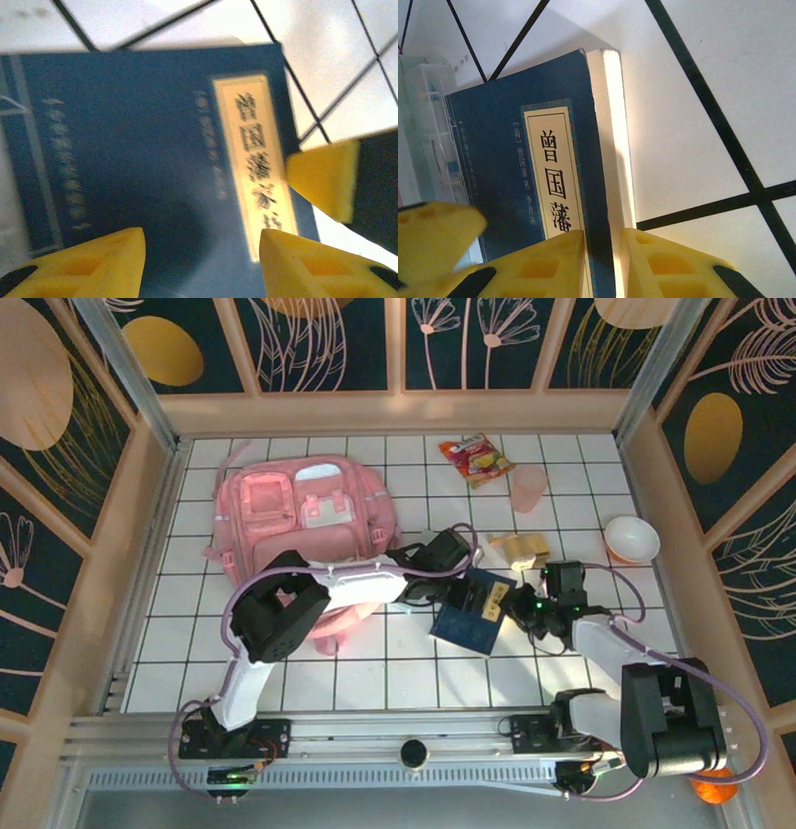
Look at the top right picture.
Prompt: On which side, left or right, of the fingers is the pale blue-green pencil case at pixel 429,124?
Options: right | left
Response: left

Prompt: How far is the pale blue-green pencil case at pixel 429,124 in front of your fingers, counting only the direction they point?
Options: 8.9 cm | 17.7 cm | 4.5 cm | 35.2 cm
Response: 8.9 cm

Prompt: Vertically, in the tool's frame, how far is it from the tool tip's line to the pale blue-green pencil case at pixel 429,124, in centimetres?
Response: up: 1.5 cm

